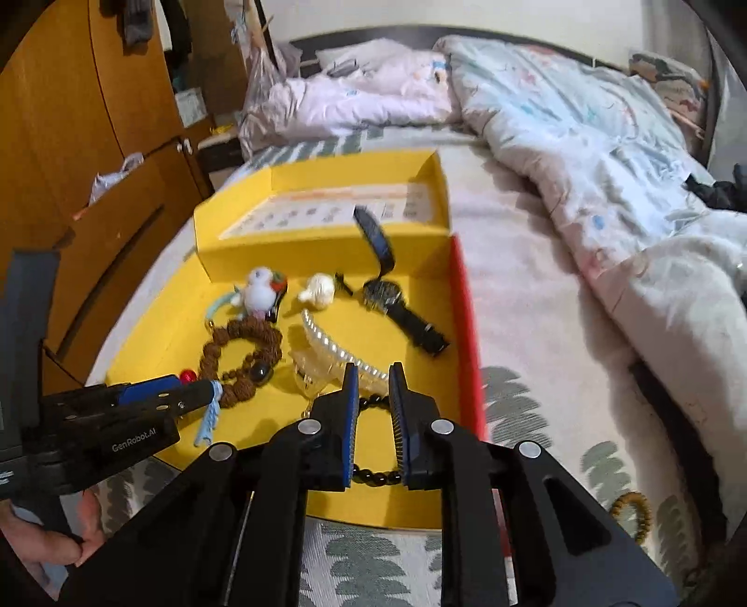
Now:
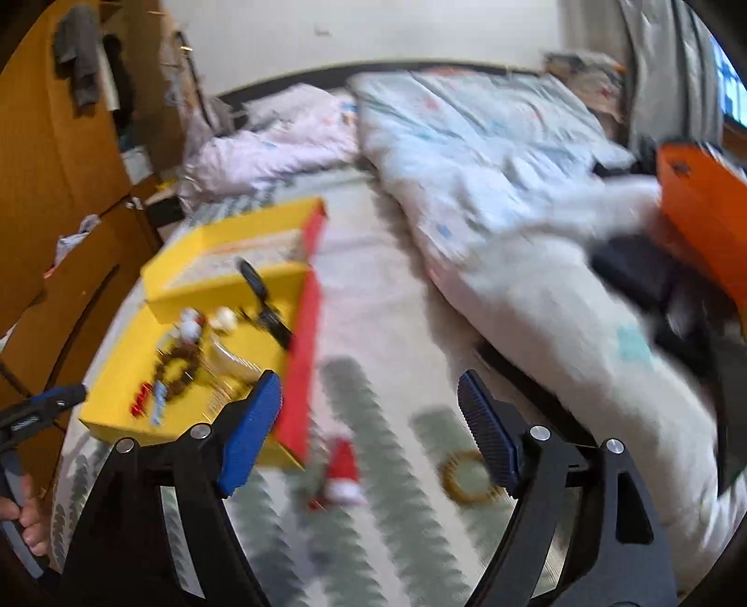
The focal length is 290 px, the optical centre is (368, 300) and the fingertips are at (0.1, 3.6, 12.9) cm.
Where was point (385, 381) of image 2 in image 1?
[551, 403]
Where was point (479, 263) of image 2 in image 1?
[645, 269]
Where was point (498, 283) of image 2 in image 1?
[673, 299]
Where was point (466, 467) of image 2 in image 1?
[625, 510]
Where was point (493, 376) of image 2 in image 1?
[643, 405]
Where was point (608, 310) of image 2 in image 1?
out of view
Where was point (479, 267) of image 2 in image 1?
[646, 273]
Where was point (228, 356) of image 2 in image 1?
[330, 349]
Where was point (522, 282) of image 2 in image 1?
[696, 304]
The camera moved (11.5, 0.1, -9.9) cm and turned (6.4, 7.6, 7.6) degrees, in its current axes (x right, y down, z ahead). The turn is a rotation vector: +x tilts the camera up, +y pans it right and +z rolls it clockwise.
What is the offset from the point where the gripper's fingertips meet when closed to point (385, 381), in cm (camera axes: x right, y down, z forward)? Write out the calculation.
Match in image 1: (551, 403)
Lens distortion: too large to triangulate
Depth ≈ 29.4 cm
Right of the camera ≈ 1.7 cm
Down from the camera ≈ 8.5 cm
Offset = (right, down, depth) − fingertips = (1.7, 8.5, 29.4) − (0.1, 3.6, 12.9) = (1.6, 4.9, 16.5) cm
Between the fingers? no
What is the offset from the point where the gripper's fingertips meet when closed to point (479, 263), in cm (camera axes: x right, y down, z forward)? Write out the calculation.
Match in image 1: (645, 269)
Lens distortion: too large to triangulate
Depth ≈ 31.6 cm
Right of the camera ≈ 12.8 cm
Down from the camera ≈ -4.2 cm
Offset = (right, down, depth) − fingertips = (12.8, -4.2, 31.6) − (0.1, 3.6, 12.9) = (12.7, -7.8, 18.7) cm
Between the fingers? no
